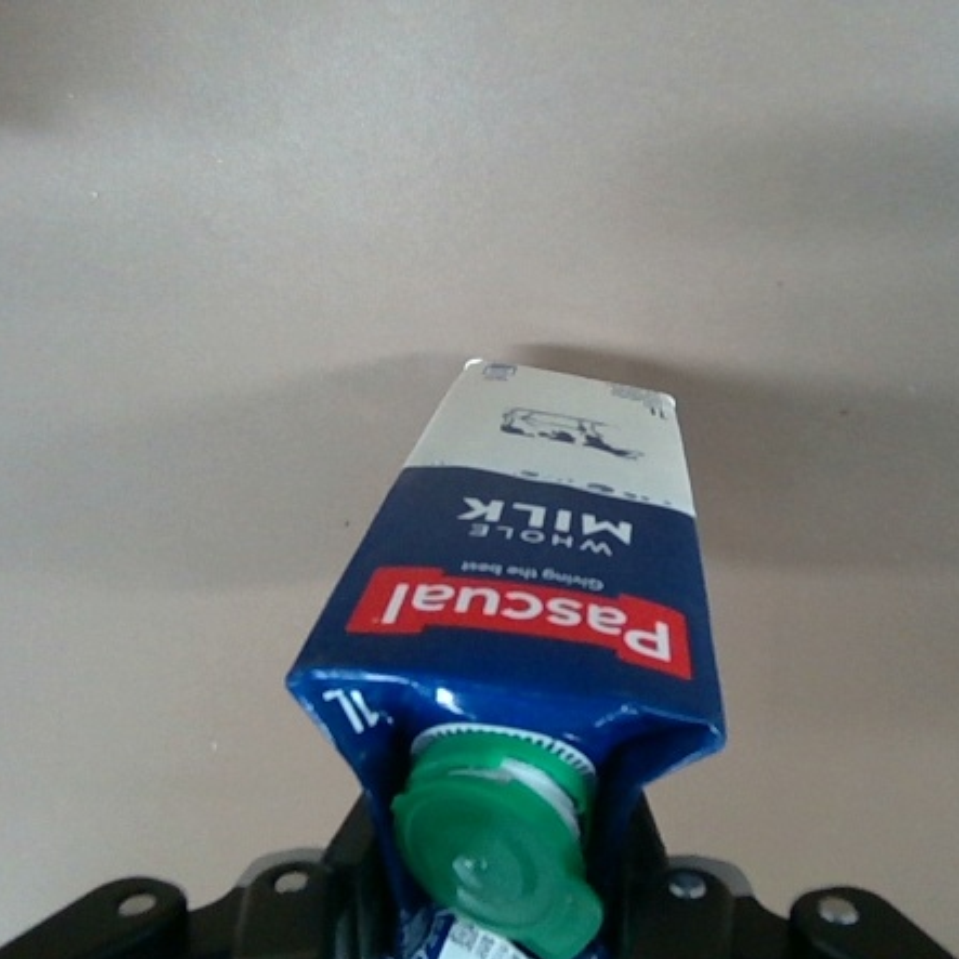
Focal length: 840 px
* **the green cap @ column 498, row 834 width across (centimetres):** 2.8
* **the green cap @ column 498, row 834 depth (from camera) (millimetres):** 114
